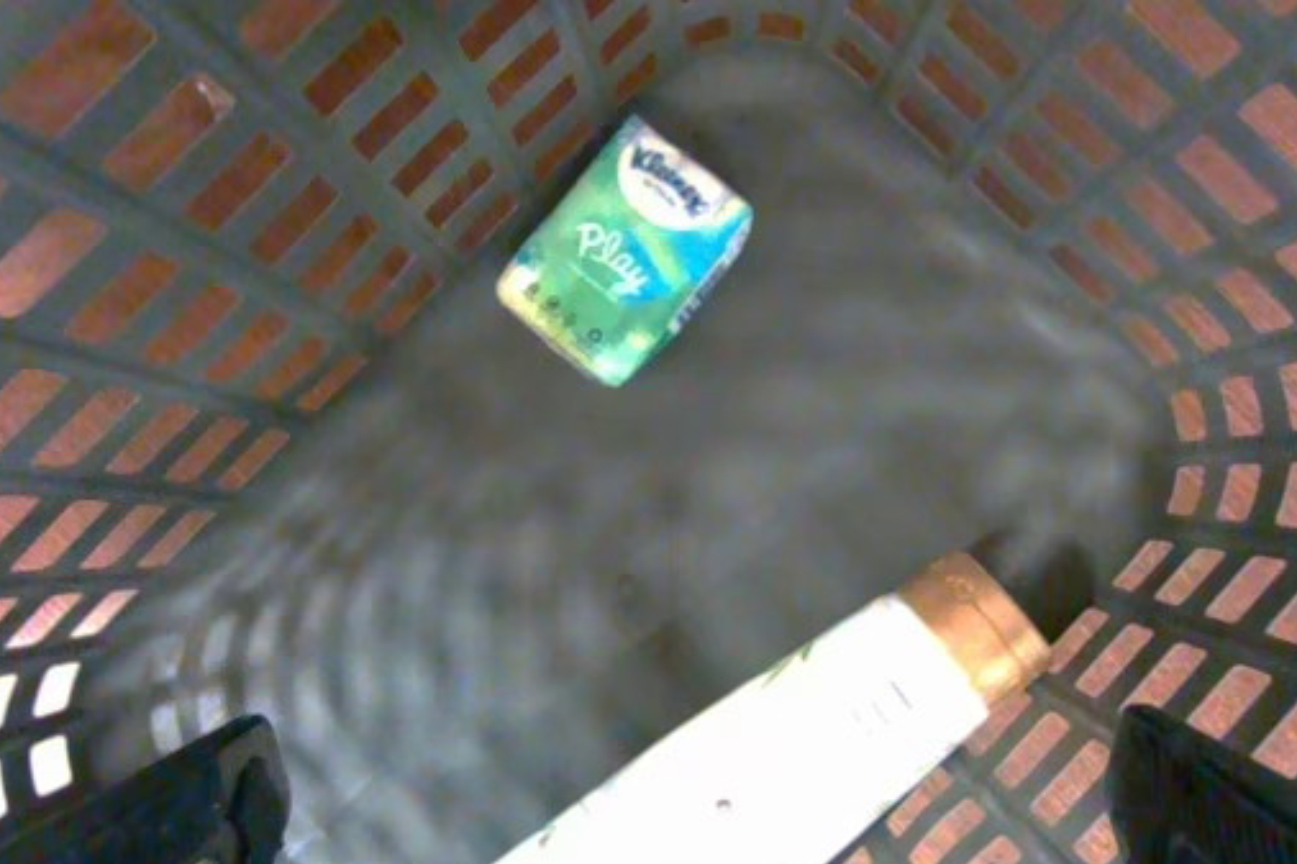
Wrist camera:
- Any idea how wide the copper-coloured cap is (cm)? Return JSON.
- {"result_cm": 2.7}
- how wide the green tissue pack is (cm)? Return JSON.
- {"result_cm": 7.6}
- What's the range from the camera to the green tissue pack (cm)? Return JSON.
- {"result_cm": 26.5}
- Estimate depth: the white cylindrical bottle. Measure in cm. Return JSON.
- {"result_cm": 25.4}
